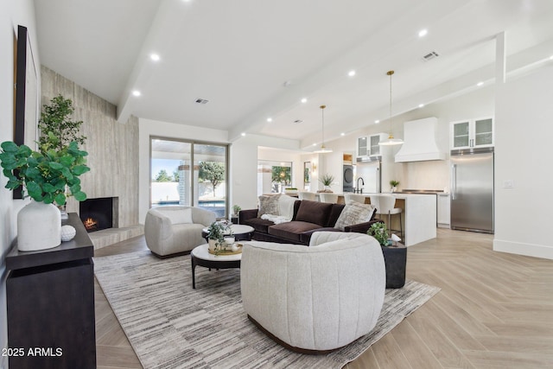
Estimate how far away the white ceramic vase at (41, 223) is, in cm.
121.9
